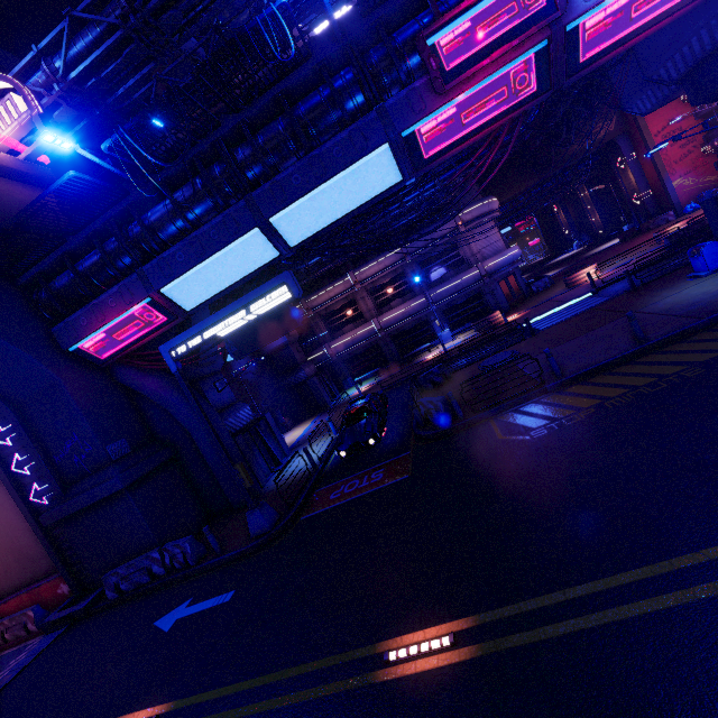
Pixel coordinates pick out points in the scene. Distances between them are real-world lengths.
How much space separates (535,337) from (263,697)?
1787cm

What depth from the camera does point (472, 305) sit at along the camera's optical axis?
31406 mm

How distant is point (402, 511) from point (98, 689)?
8685 millimetres

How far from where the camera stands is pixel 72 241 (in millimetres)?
13250

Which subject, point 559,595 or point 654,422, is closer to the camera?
point 559,595

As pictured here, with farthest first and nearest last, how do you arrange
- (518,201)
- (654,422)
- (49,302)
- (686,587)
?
1. (518,201)
2. (49,302)
3. (654,422)
4. (686,587)

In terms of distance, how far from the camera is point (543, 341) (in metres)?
17.2

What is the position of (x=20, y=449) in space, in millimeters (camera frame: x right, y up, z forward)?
(-13978, -3732, 14836)

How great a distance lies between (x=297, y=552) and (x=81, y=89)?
77.0 feet

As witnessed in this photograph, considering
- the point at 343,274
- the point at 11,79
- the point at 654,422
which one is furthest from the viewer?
the point at 343,274

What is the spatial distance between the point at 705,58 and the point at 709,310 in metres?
9.06

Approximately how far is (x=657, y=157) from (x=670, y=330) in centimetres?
3113

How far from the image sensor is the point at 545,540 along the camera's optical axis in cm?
644

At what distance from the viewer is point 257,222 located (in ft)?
39.7

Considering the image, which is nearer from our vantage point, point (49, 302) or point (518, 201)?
point (49, 302)

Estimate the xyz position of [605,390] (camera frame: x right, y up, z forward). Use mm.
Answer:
(7101, -922, 10352)

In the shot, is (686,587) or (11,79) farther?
(11,79)

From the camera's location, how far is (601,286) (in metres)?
22.1

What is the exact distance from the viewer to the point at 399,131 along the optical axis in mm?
10922

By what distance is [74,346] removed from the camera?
14438 mm

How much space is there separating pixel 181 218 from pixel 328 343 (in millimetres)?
20907

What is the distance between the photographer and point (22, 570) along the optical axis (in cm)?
1664

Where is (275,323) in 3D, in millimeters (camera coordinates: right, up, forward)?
(-2605, 1101, 11188)
